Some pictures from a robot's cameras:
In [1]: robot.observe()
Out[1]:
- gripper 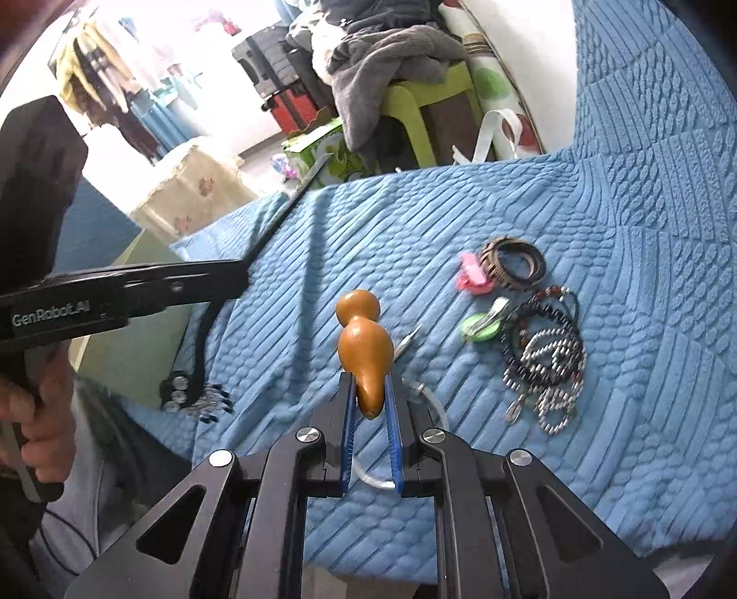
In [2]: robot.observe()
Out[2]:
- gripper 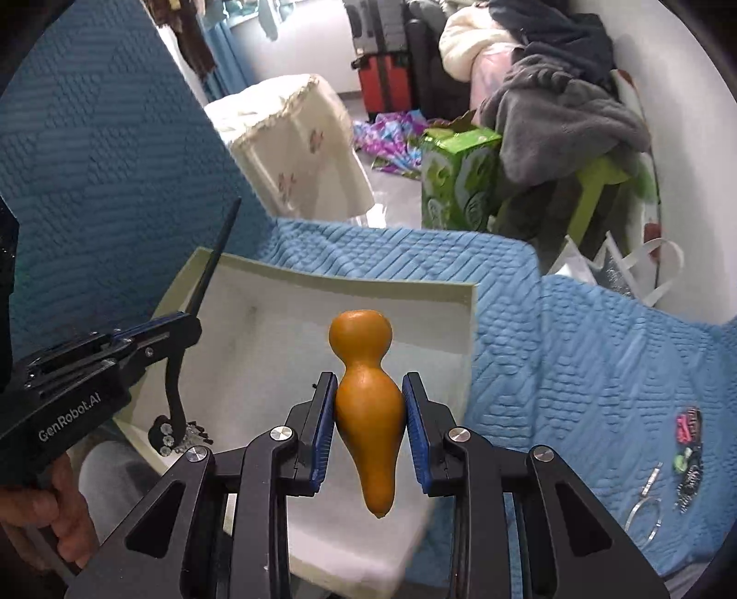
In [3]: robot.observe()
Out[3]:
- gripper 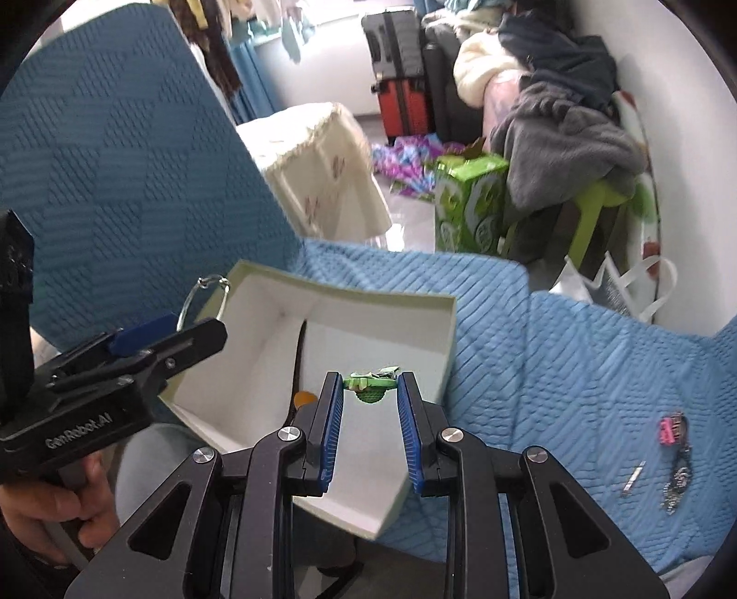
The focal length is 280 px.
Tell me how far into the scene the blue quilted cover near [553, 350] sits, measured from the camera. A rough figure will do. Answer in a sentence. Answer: The blue quilted cover near [553, 350] appears at a camera distance of 26 cm.
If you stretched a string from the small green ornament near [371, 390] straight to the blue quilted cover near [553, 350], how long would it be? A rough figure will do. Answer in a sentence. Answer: Measured in 3D, the distance from the small green ornament near [371, 390] to the blue quilted cover near [553, 350] is 24 cm.
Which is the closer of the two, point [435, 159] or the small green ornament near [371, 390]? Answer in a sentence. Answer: Weighing point [435, 159] against the small green ornament near [371, 390] for camera distance, the nearer is the small green ornament near [371, 390].
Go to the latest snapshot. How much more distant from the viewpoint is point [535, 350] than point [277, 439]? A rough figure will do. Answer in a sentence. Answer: The additional distance from the camera to point [535, 350], beyond point [277, 439], is 19 cm.
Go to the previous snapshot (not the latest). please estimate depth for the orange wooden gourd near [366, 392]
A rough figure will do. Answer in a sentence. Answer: From the look of it, the orange wooden gourd near [366, 392] is 10 cm from the camera.
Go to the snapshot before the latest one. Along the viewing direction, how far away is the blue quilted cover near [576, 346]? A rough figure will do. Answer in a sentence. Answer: Along the camera's viewing axis, the blue quilted cover near [576, 346] is 22 cm out.
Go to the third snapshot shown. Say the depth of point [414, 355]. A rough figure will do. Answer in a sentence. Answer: From where the picture was taken, point [414, 355] is about 29 cm away.
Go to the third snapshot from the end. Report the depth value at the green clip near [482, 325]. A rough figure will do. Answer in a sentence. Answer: The green clip near [482, 325] has a depth from the camera of 16 cm.
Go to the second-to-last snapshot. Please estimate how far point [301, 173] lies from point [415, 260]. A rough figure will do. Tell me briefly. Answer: Straight-line distance, point [301, 173] to point [415, 260]: 33 cm.
